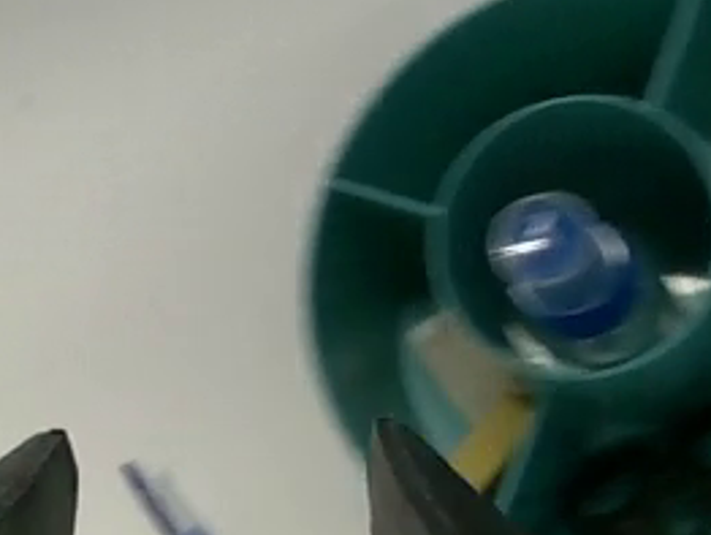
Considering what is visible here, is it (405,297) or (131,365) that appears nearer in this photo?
(405,297)

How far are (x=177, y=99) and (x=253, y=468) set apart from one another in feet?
0.503

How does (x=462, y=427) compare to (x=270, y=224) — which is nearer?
(x=462, y=427)

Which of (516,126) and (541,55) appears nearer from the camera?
(516,126)

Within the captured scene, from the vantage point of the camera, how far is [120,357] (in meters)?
0.412

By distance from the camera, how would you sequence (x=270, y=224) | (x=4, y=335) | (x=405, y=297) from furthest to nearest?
(x=4, y=335) → (x=270, y=224) → (x=405, y=297)

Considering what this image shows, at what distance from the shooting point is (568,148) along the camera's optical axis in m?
0.252

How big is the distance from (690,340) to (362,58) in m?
0.213

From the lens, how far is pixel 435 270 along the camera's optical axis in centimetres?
24.8

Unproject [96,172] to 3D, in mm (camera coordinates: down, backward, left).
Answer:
(-39, -439, 107)

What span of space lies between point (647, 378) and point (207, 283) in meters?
0.211

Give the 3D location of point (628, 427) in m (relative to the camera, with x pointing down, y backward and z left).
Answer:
(0.039, -0.262, -0.065)

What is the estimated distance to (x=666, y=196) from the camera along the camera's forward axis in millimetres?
250

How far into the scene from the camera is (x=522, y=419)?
28.2cm

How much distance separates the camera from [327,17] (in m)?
0.414

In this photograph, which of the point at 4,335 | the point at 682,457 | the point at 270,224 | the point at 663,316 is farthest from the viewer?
the point at 4,335

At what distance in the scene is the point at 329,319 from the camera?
28.9 centimetres

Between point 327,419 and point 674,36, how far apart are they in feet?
0.581

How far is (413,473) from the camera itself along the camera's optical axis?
12.1 cm

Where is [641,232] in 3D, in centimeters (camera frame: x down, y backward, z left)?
(-0.8, -25.9, -6.7)

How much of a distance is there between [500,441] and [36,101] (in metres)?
0.279

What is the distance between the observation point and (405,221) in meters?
0.295

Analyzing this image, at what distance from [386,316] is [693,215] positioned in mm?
99
